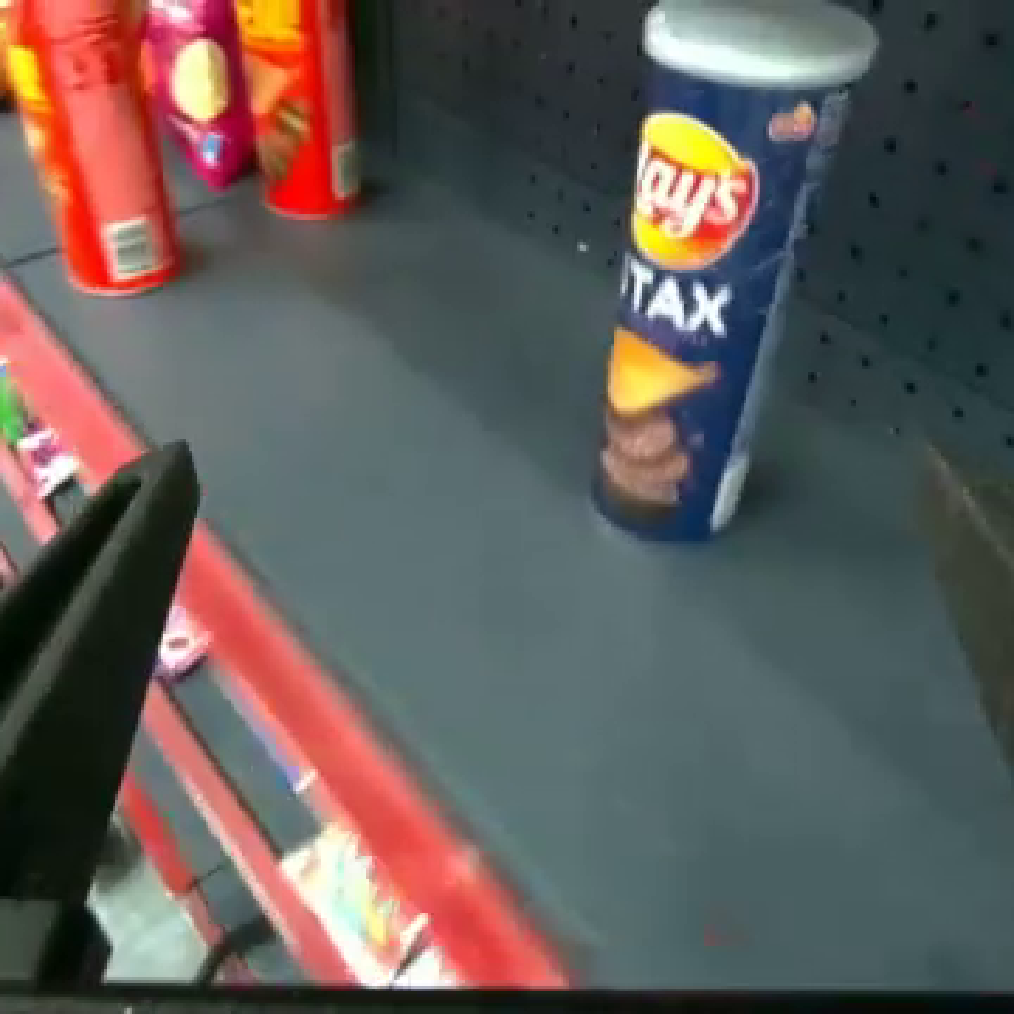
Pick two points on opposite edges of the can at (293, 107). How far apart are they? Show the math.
Actual span: about 6.0 cm
Edge pixels: (255, 110), (354, 103)
Span in the image = sqrt((354 - 255)^2 + (110 - 103)^2) = 99 px
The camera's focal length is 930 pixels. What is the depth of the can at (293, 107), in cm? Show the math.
Depth = focal length * actual span / span in the image = 930 * 6.0 / 99 = 56.4 cm
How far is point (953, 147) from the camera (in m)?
0.39
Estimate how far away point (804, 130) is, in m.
0.26
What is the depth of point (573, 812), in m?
0.31
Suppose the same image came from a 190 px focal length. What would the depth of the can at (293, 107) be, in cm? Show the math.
Depth = focal length * actual span / span in the image = 190 * 6.0 / 99 = 11.5 cm
